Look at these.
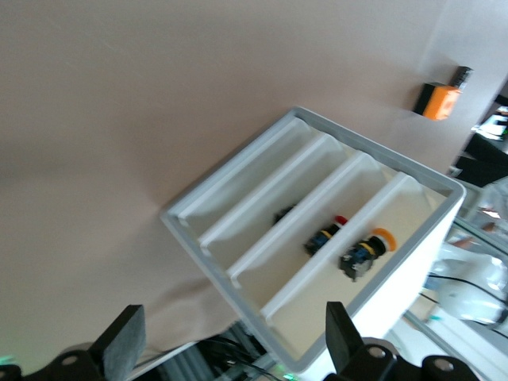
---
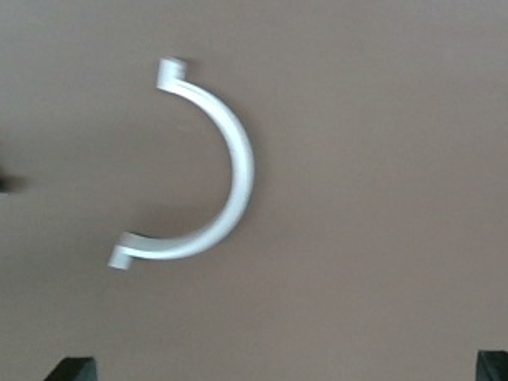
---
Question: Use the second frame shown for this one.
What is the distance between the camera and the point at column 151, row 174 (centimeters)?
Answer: 59.0 centimeters

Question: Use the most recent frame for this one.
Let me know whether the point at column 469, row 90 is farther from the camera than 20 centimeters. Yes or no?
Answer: yes

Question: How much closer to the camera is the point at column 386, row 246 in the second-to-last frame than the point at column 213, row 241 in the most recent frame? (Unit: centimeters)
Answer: 17.5 centimeters

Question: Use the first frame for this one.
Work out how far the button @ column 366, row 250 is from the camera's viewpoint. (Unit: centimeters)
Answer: 41.2 centimeters

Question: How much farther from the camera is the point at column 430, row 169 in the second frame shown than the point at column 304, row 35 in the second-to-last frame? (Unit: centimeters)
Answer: 11.1 centimeters

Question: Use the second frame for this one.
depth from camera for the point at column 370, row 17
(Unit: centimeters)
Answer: 52.7 centimeters

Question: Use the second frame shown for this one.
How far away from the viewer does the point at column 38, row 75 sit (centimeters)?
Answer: 57.1 centimeters

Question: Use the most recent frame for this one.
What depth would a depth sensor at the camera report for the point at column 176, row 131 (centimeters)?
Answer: 57.5 centimeters

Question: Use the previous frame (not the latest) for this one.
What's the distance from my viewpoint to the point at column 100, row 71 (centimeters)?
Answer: 31.4 centimeters

